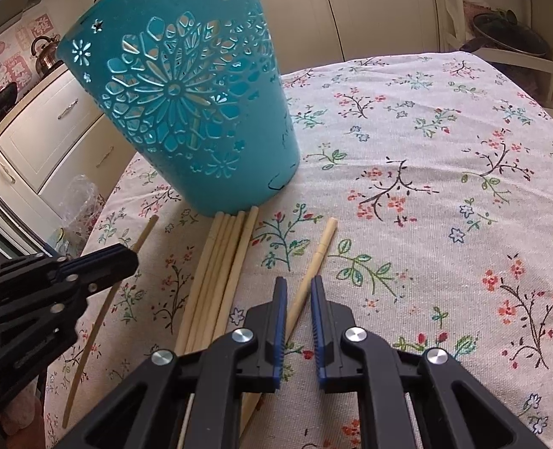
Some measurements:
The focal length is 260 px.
Question: What's the range from the camera to the spot at pixel (414,76)?
A) 10.2cm
B) 22.1cm
Answer: B) 22.1cm

Question: Compute the depth of the spot at pixel (411,18) in camera coordinates.
A) 27.4cm
B) 57.9cm
Answer: B) 57.9cm

Question: Where along the depth axis is the flowered tablecloth @ (447,192), counting from the camera?
A) 21.2cm
B) 13.2cm
C) 54.0cm
D) 33.8cm
Answer: B) 13.2cm

Question: How much extra distance from the camera does the spot at pixel (452,82) have compared with the spot at pixel (412,328)?
A) 19.8cm
B) 83.6cm
C) 40.7cm
D) 9.6cm
Answer: D) 9.6cm

Question: Estimate the true distance between the spot at pixel (411,18) and the flowered tablecloth @ (447,192).
A) 87.7cm
B) 171.8cm
Answer: A) 87.7cm

Question: Please report the distance between the lens and the spot at pixel (408,428).
A) 3.9cm
B) 8.2cm
Answer: A) 3.9cm

